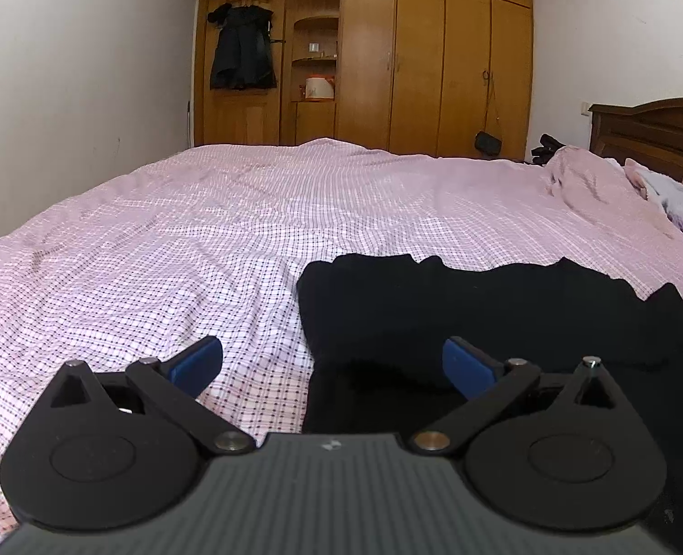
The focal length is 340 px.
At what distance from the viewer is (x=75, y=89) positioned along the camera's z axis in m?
1.357

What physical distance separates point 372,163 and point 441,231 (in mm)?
582

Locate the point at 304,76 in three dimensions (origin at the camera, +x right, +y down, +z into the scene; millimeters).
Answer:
(-336, -1883, 2797)

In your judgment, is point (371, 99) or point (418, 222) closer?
point (418, 222)

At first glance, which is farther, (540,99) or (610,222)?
(540,99)

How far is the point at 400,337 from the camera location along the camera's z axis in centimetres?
28.0

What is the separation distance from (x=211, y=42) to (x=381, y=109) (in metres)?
1.988

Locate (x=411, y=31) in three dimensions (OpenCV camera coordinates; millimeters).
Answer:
(572, -1941, 2148)

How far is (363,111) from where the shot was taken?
8.099ft

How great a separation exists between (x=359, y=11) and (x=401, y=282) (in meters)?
2.726

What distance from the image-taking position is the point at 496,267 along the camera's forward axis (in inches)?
15.89

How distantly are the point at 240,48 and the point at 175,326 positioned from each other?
3246 millimetres

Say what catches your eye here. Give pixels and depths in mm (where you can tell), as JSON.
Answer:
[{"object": "pink checked bed sheet", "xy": [175, 257], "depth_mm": 373}, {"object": "dark headboard", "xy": [647, 130]}, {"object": "wooden wardrobe", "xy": [425, 62], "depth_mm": 2268}, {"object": "dark coat", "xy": [243, 48], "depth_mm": 2544}, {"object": "white wall", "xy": [75, 103], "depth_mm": 1399}, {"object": "black garment", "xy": [461, 303], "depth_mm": 332}]

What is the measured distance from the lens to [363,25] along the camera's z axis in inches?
84.59

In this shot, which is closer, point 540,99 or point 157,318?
point 157,318

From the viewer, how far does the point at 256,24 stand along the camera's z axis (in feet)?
8.234

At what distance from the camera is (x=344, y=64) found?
230.9 centimetres

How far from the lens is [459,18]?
2074mm
